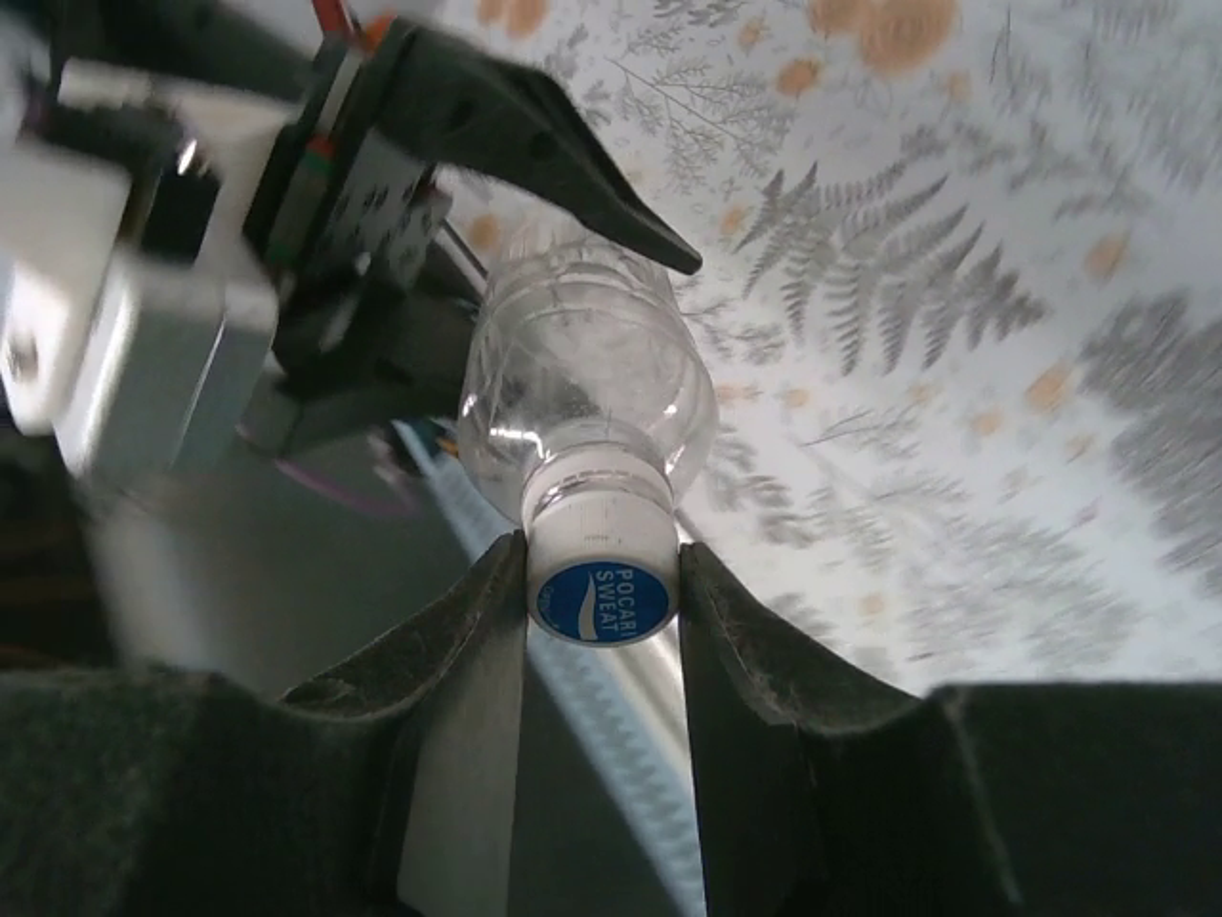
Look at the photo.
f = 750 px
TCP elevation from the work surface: 235mm.
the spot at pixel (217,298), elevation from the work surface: 300mm.
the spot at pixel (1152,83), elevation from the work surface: 0mm.
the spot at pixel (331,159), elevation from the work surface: 270mm.
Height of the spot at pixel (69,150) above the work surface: 321mm.
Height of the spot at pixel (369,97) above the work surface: 271mm.
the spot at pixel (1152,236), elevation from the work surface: 0mm.
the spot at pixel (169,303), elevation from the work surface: 307mm.
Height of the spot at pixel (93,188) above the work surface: 318mm.
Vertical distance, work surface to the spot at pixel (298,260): 267mm.
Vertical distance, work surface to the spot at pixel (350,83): 272mm.
